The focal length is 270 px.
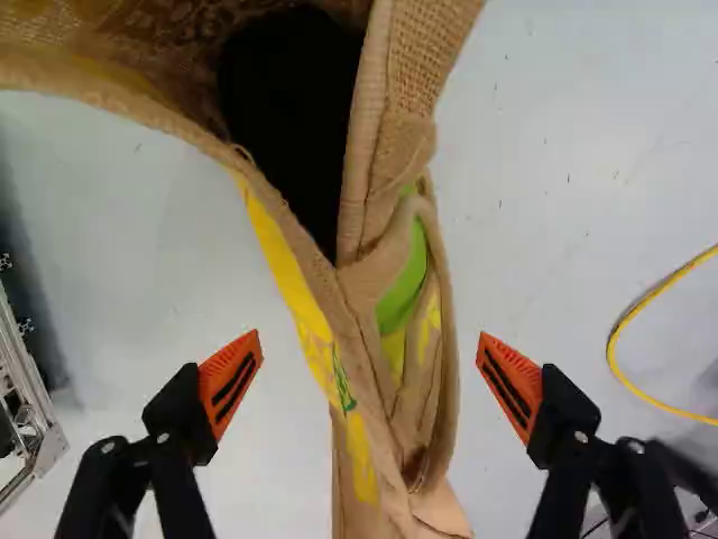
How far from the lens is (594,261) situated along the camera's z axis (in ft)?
1.340

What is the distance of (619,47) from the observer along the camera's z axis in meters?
0.305

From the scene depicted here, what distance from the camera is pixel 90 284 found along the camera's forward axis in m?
0.381

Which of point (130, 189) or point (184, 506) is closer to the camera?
point (184, 506)

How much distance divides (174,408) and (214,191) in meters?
0.312

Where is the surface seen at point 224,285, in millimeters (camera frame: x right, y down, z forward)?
(-213, 6, 393)

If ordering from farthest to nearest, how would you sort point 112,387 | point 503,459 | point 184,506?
point 503,459 → point 112,387 → point 184,506

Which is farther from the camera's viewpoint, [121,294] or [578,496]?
[121,294]

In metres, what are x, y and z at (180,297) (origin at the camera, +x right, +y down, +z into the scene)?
(-0.282, 0.023, 0.396)

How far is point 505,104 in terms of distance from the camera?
32.4 cm

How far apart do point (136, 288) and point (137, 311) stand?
4.0 cm

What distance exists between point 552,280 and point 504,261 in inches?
3.52

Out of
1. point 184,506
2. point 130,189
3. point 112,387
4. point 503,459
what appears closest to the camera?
point 184,506

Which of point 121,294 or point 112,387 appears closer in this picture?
point 121,294

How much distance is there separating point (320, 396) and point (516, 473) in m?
0.486

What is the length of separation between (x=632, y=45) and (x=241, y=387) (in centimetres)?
54.2

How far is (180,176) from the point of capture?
334mm

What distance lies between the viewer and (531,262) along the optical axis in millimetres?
405

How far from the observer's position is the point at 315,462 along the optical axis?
54.5cm

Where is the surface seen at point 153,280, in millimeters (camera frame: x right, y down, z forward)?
(-314, -2, 384)

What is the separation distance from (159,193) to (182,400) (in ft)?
1.111

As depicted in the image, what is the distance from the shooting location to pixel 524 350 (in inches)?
18.41

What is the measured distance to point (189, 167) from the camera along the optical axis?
33.1 cm
